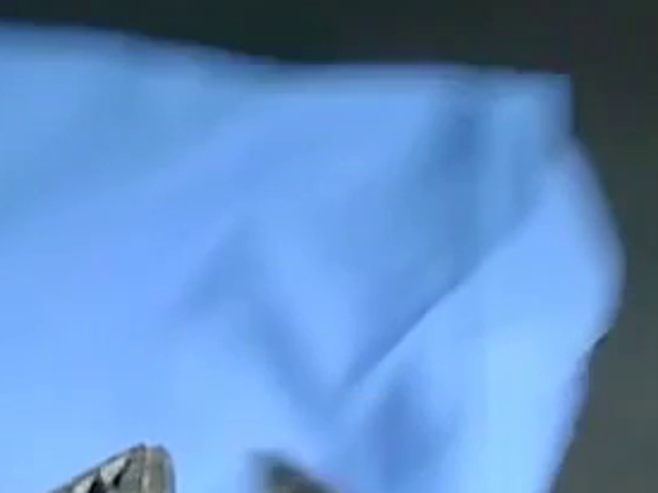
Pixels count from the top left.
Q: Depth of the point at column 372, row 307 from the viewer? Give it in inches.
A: Around 11.2in.
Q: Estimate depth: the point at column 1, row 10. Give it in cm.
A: Depth: 28.5cm.
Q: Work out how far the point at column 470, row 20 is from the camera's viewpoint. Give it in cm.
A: Approximately 34.5cm.
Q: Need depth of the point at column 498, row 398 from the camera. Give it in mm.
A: 299mm, roughly.
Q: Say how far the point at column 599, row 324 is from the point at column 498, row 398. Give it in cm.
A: About 4.8cm apart.
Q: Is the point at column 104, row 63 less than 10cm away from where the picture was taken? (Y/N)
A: N.
